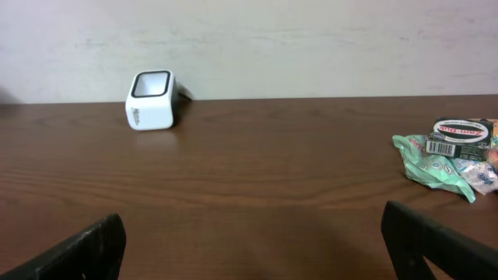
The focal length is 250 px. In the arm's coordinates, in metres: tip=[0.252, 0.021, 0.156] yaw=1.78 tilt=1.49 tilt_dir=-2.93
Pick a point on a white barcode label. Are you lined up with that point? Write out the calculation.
White barcode label: at (440, 148)
Spot straight below the gripper: below the image
Gap right in the image ≈ 0.251 m
Gap up in the image ≈ 0.221 m
Image right, in the arm's axes = (cos(yaw), sin(yaw)) = (cos(1.78), sin(1.78)) = (-0.208, 0.978)
Image up, in the arm's axes = (-sin(yaw), cos(yaw)) = (-0.978, -0.208)
Move = gap right × image right + gap up × image up = 0.251 × (-0.208, 0.978) + 0.221 × (-0.978, -0.208) = (-0.268, 0.200) m
Target = tip + move = (0.252, 0.021) + (-0.268, 0.200) = (-0.016, 0.221) m
Distance to move = √((-0.268)² + 0.200²) = 0.334 m
Lined up (within 0.02 m)? 0.334 ≥ 0.02, so no
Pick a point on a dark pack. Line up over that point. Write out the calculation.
Dark pack: at (461, 131)
Spot straight below the gripper: below the image
Gap right in the image ≈ 0.279 m
Gap up in the image ≈ 0.233 m
Image right, in the arm's axes = (cos(yaw), sin(yaw)) = (cos(1.78), sin(1.78)) = (-0.208, 0.978)
Image up, in the arm's axes = (-sin(yaw), cos(yaw)) = (-0.978, -0.208)
Move = gap right × image right + gap up × image up = 0.279 × (-0.208, 0.978) + 0.233 × (-0.978, -0.208) = (-0.286, 0.224) m
Target = tip + move = (0.252, 0.021) + (-0.286, 0.224) = (-0.034, 0.245) m
Distance to move = √((-0.286)² + 0.224²) = 0.363 m
Lined up before moving (within 0.02 m)? 0.363 ≥ 0.02, so no
